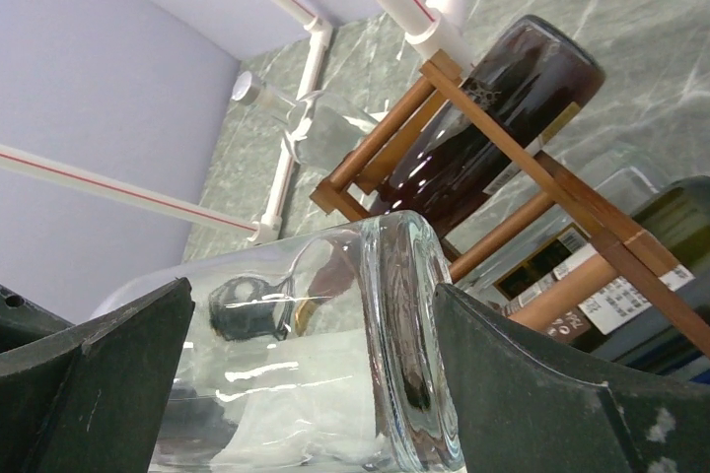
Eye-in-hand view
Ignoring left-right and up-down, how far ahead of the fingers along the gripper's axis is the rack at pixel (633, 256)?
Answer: 1.8 centimeters
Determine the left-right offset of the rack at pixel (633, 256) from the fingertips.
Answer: 12.5 centimeters to the right
